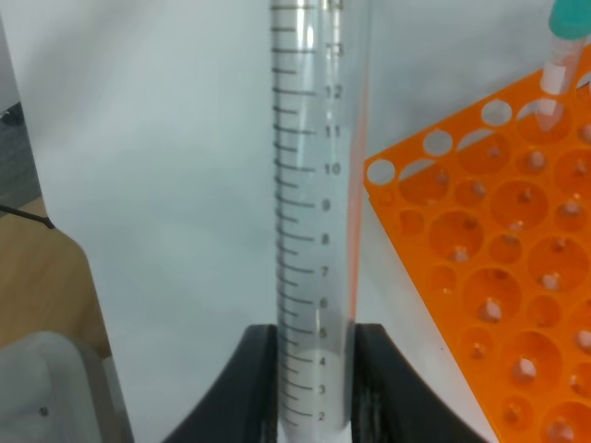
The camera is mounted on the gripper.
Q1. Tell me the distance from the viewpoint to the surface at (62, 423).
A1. Close to 58.2 cm.

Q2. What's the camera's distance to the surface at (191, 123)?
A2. I'd say 43.7 cm.

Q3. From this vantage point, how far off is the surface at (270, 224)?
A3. Somewhere near 38.8 cm.

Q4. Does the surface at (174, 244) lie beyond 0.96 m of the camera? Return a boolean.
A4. false

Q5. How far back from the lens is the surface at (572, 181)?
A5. Around 29.7 cm.

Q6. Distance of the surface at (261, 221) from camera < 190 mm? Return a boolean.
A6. false

